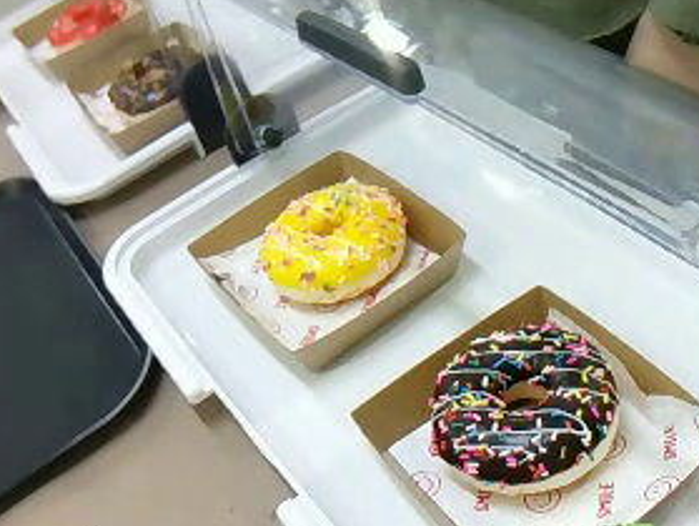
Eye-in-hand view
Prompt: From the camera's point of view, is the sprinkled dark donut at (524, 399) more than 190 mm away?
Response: yes

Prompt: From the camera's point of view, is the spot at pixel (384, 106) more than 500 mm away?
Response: yes

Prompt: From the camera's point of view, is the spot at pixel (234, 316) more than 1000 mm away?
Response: no

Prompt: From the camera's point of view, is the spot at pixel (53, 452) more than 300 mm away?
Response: yes

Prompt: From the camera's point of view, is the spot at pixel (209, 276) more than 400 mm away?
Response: yes

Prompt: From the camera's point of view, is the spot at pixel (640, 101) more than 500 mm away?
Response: no

